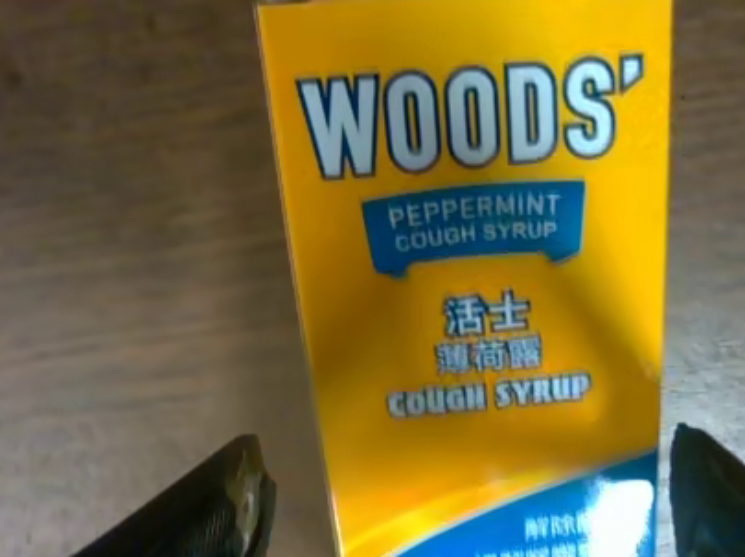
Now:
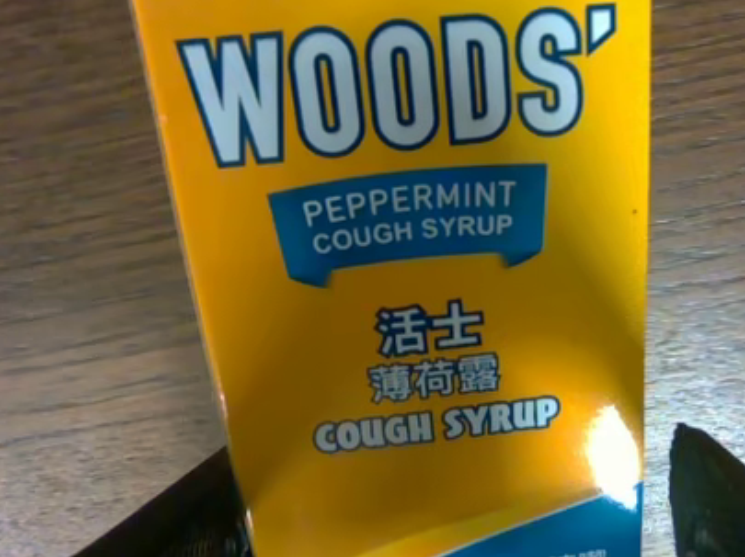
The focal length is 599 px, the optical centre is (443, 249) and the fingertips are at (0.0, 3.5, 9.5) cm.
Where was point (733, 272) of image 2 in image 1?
out of view
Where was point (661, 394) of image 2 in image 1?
[713, 380]
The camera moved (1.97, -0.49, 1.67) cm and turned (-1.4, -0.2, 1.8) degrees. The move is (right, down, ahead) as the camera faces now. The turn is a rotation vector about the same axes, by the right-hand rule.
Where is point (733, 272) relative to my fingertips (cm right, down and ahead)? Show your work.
Match in image 1: out of view, so can't triangulate
Depth ≈ 11.9 cm
Right of the camera = (x − centre x) × depth ÷ focal length = (733 − 443) × 11.9 ÷ 599 = 5.8 cm
Down from the camera = (y − centre y) × depth ÷ focal length = (272 − 249) × 11.9 ÷ 599 = 0.5 cm
Offset = (right, down, depth) − fingertips = (5.8, 0.5, 11.9) − (0.0, 3.5, 9.5) = (5.8, -3.0, 2.4) cm
Between the fingers? no
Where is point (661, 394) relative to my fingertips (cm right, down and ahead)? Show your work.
Match in image 1: (713, 380)
Lens distortion: small
With the camera's turn undone = (713, 380) rotated by (1.4, 0.2, -1.8) degrees = (718, 356)
Parallax in x = 718 − 661 = 57 px
Pixels from centre = 718 − 443 = 275 px
Depth = (focal length × move right − pixels from centre × move ahead) ÷ parallax = (599 × 1.97 − 275 × 1.67) ÷ 57 = (1180.03 − 459.25) ÷ 57 = 720.78 ÷ 57 = 12.6 cm
Right of the camera = (x − centre x) × depth ÷ focal length = (661 − 443) × 12.6 ÷ 599 = 4.6 cm
Down from the camera = (y − centre y) × depth ÷ focal length = (394 − 249) × 12.6 ÷ 599 = 3.1 cm
Offset = (right, down, depth) − fingertips = (4.6, 3.1, 12.6) − (0.0, 3.5, 9.5) = (4.6, -0.4, 3.1) cm
Between the fingers? no
